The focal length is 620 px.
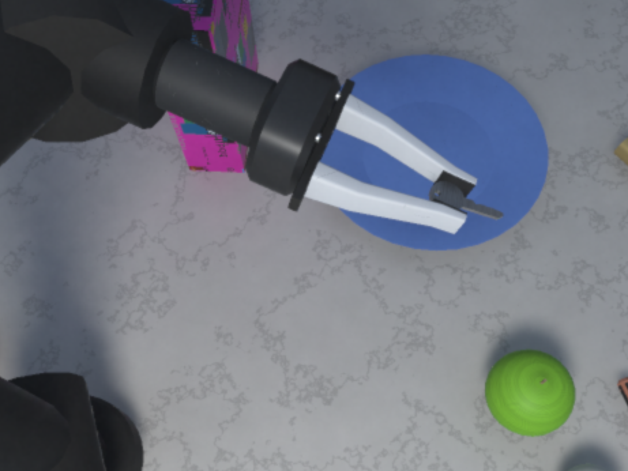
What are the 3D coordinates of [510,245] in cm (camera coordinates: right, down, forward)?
(21.6, 1.1, 68.1)

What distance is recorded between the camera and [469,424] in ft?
1.948

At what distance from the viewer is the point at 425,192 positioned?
0.710 m

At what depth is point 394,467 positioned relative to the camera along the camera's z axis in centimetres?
57.7

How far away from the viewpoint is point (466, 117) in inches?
29.76

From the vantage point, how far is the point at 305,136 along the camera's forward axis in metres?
0.336

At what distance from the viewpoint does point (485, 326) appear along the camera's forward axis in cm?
64.0

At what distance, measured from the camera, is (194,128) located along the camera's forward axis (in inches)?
26.11

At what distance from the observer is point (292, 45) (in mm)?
819

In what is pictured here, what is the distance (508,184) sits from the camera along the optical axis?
0.705m
